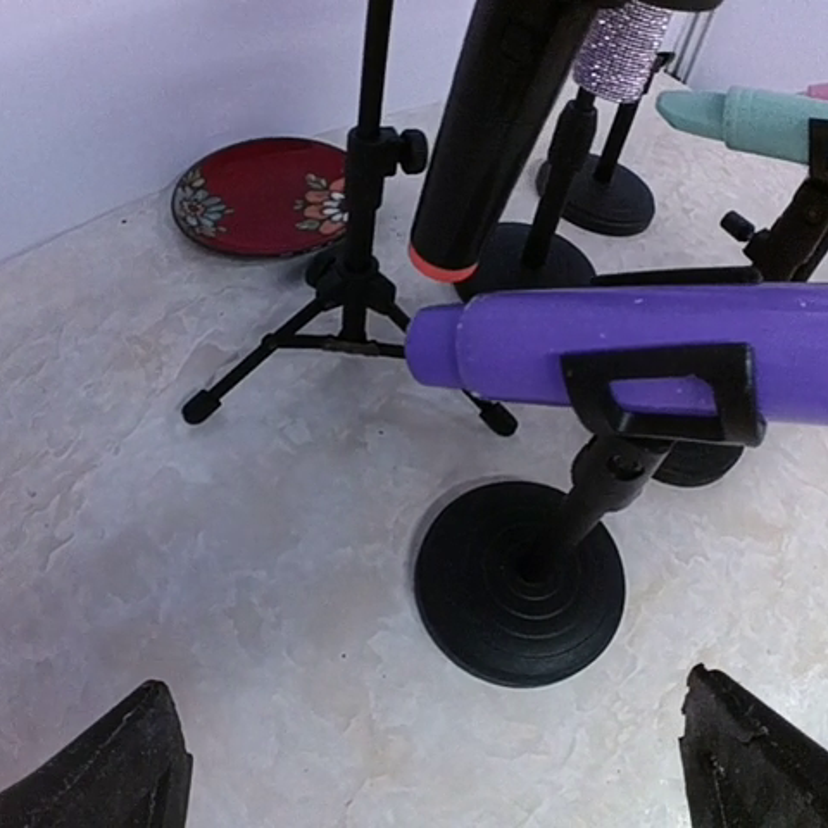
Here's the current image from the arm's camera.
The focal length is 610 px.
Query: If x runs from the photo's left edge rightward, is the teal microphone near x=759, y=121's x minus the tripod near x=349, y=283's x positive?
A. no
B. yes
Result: B. yes
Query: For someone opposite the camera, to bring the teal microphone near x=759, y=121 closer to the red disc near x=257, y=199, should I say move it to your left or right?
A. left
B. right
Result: B. right
